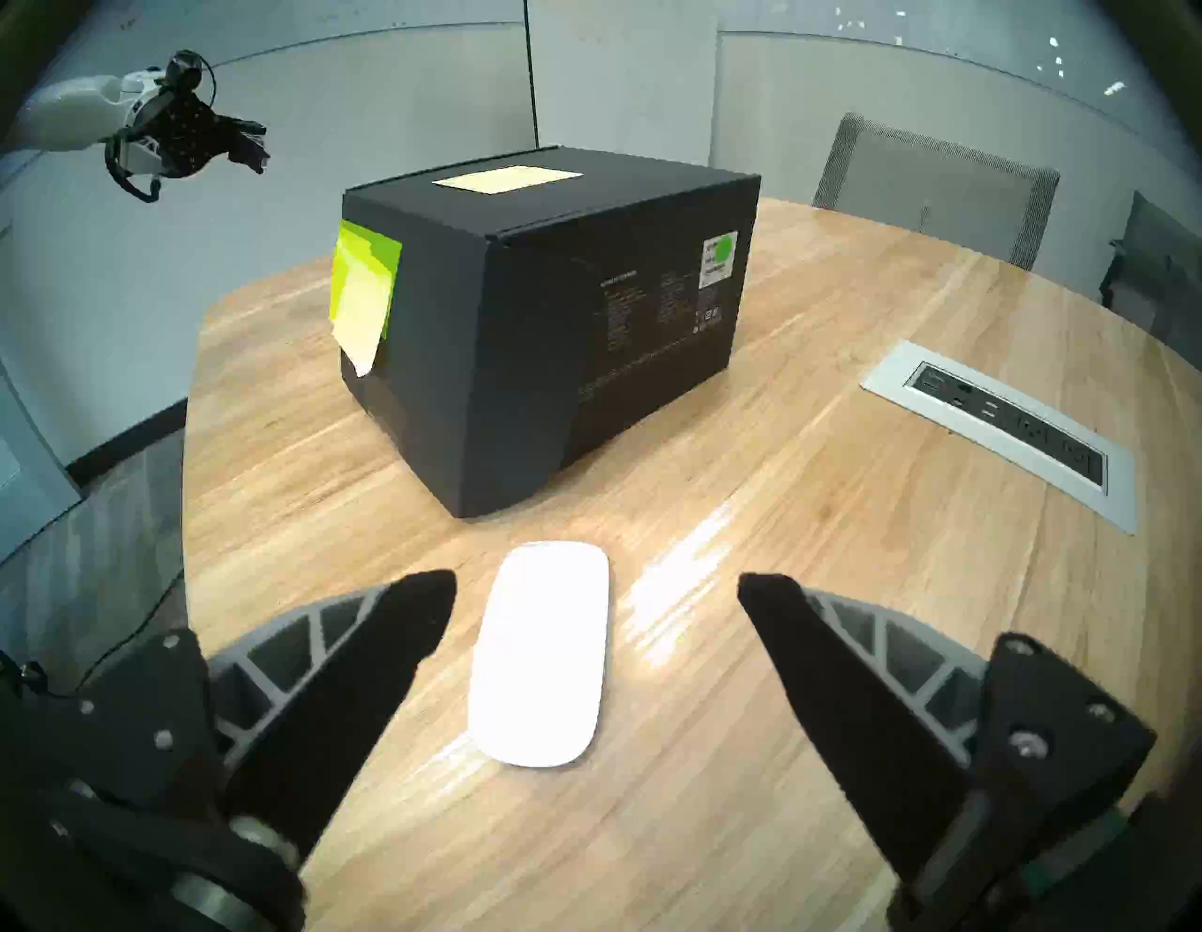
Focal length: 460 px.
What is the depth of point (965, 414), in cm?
33.6
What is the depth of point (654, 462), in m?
0.31
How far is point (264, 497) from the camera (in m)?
0.29
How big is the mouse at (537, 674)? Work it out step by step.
True span ≈ 11.0 cm
Edges: (523, 767), (558, 540)
Span in the image = √((558 − 523)² + (767 − 540)²) = 230 px
